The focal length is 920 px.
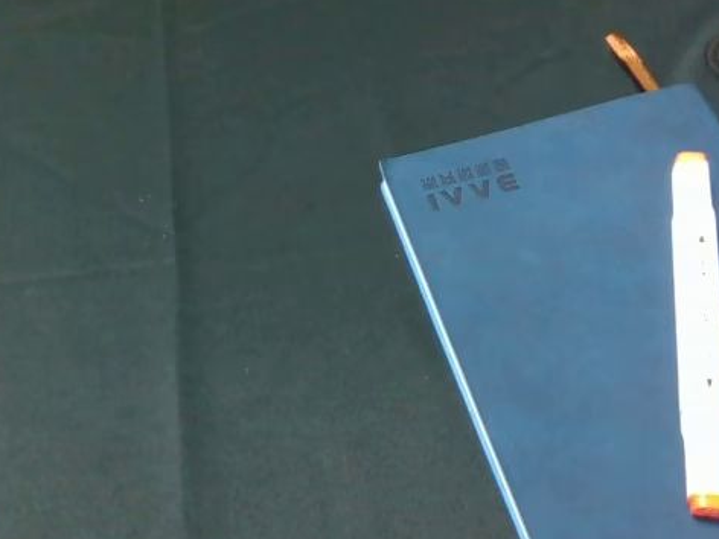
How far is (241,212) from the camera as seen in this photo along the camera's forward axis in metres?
0.451

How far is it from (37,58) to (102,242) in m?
0.141

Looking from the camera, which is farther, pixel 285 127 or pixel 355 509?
pixel 285 127

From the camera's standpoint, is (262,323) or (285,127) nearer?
(262,323)

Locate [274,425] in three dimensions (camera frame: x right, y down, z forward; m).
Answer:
(-0.035, 0.065, 0.384)

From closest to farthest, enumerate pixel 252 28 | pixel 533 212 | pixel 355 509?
pixel 355 509 → pixel 533 212 → pixel 252 28

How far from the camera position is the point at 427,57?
50.3cm

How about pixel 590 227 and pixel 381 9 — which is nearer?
pixel 590 227

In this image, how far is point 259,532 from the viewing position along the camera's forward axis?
1.173 feet

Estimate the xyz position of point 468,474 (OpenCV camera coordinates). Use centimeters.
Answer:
(4.2, 8.0, 36.7)

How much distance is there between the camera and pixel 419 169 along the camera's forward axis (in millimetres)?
439

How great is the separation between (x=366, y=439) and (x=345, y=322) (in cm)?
5.7

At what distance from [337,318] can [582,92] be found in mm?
181

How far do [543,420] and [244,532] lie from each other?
0.406 ft

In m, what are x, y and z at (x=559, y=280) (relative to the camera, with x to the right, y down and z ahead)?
(0.086, 0.005, 0.403)

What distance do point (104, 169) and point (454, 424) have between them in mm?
223

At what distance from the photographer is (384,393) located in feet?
1.281

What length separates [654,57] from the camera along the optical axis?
48.7 centimetres

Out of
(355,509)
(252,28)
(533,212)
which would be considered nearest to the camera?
(355,509)

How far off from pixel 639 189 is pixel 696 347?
82 mm

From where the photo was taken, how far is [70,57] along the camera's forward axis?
517 millimetres

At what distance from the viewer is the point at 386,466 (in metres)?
0.371

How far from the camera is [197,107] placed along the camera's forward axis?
49.2cm
